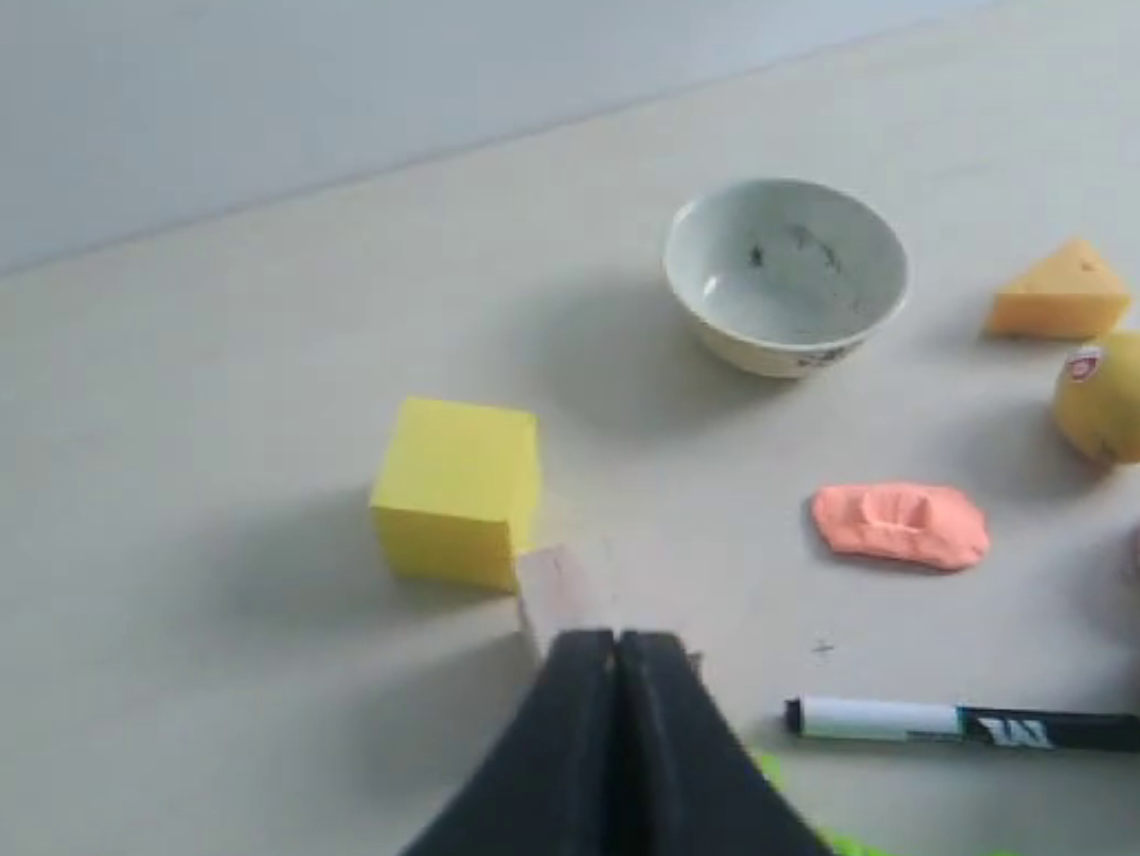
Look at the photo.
In reality, the yellow block near (454, 499) is 7.2 cm wide.
Measured from the camera, the yellow block near (454, 499) is 45.7 cm away.
